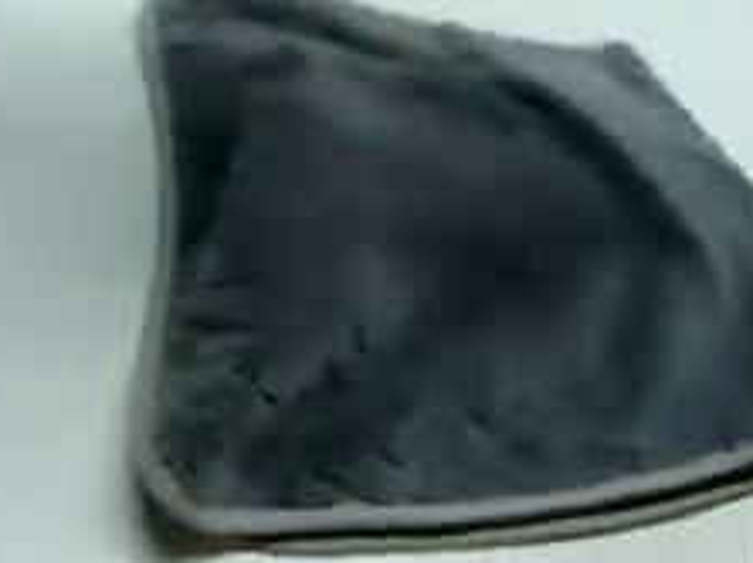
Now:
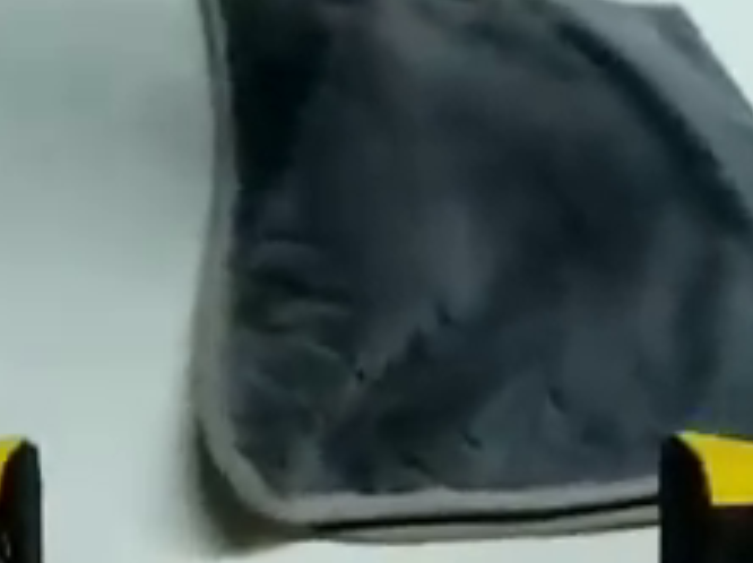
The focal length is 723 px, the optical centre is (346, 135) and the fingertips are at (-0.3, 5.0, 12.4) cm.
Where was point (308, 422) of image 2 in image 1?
[217, 439]
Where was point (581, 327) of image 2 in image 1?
[510, 350]
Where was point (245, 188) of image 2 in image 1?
[182, 248]
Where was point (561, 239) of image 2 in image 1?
[491, 271]
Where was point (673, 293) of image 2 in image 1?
[610, 313]
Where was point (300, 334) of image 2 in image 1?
[218, 365]
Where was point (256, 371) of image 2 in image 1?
[180, 401]
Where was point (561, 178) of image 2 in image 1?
[493, 216]
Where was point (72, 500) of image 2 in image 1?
[14, 517]
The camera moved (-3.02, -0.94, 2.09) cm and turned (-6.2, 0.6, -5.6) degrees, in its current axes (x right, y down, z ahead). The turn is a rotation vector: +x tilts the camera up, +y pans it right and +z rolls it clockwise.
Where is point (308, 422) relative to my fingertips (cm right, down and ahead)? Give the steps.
In image 1: (217, 439)
Lens distortion: too large to triangulate
Depth ≈ 16.2 cm
Right of the camera ≈ -0.9 cm
Down from the camera ≈ 6.8 cm
Offset = (right, down, depth) − fingertips = (-0.9, 6.8, 16.2) − (-0.3, 5.0, 12.4) = (-0.6, 1.8, 3.8) cm
Is that point where the fingertips would close? no
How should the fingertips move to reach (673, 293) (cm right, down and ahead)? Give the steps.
In image 1: (610, 313)
Lens distortion: too large to triangulate
Depth ≈ 24.5 cm
Right of the camera ≈ 12.2 cm
Down from the camera ≈ 5.9 cm
Offset = (right, down, depth) − fingertips = (12.2, 5.9, 24.5) − (-0.3, 5.0, 12.4) = (12.5, 0.9, 12.1) cm
Is that point where the fingertips would close? no
